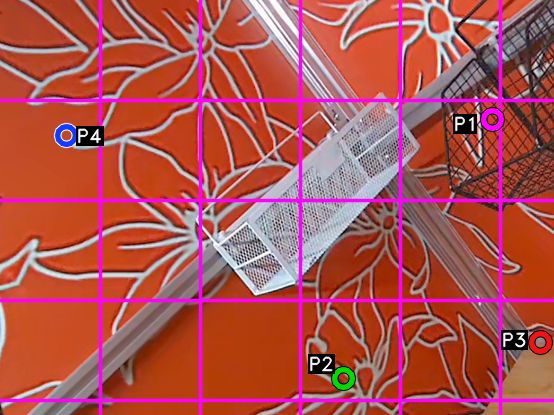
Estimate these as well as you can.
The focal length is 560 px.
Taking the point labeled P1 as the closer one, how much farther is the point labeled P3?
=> Approximately 0.132m
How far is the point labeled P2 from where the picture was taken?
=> Approximately 0.773m
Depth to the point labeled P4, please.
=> Approximately 0.729m
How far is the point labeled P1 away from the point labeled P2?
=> Approximately 0.387m
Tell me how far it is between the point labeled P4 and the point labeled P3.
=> Approximately 0.716m
